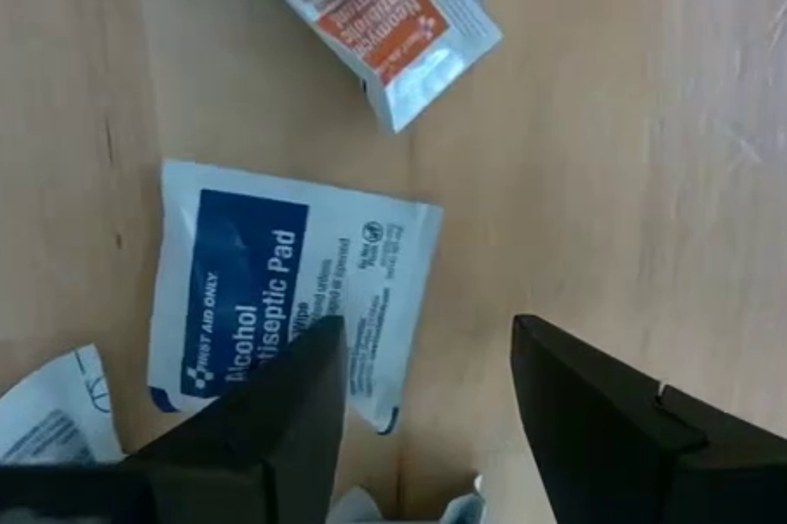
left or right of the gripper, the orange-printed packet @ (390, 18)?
I'd say left.
